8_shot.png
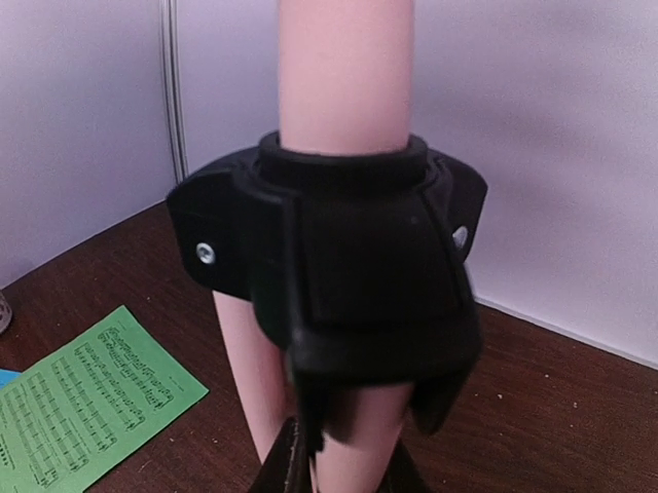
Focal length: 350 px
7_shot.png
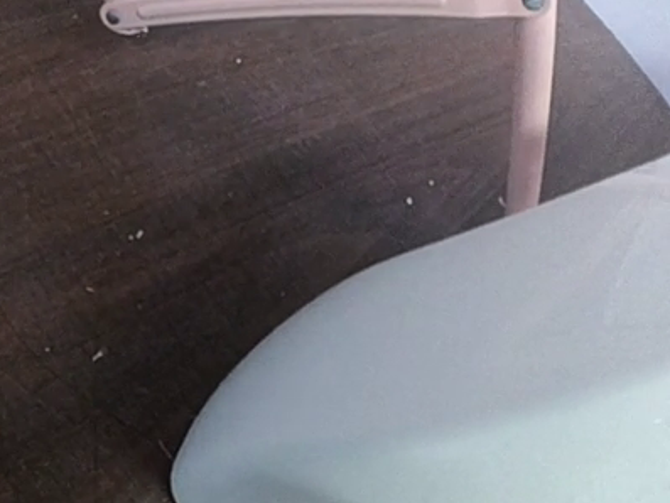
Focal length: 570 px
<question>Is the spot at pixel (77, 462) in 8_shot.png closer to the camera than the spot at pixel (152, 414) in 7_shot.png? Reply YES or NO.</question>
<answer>NO</answer>
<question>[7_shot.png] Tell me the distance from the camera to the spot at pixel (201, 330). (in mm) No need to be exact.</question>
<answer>194 mm</answer>
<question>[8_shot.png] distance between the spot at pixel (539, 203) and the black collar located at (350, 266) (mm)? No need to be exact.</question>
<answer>485 mm</answer>
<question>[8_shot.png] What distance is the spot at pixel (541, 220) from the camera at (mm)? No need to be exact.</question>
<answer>438 mm</answer>
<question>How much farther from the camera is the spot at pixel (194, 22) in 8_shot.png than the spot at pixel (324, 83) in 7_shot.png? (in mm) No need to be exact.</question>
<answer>333 mm</answer>
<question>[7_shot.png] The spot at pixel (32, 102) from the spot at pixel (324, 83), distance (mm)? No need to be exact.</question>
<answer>144 mm</answer>
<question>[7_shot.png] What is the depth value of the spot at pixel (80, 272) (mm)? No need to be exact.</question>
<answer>182 mm</answer>
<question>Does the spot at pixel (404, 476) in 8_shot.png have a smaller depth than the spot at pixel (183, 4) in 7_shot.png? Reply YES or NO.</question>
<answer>YES</answer>
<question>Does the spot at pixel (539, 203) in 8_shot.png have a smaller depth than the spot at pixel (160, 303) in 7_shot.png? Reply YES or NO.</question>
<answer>NO</answer>
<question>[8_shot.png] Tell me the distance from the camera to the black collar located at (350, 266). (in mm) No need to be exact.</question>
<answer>46 mm</answer>
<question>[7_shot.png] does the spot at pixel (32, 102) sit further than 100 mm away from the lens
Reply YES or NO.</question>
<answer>YES</answer>
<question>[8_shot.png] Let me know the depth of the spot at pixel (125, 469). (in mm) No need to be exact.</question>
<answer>261 mm</answer>
